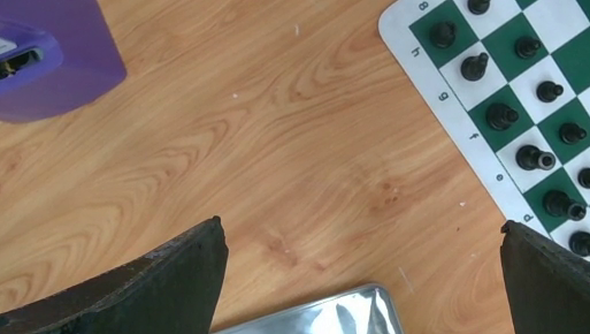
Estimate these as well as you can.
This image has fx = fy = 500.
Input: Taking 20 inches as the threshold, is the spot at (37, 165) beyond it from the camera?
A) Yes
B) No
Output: B
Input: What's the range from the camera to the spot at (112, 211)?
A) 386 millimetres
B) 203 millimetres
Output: A
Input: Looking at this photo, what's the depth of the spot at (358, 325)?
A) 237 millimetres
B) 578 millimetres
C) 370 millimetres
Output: C
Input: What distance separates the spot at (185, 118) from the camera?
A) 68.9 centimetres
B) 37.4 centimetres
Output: B
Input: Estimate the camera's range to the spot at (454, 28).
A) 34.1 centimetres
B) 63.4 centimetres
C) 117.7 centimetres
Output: A
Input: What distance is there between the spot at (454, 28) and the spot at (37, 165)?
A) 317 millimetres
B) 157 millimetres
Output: A
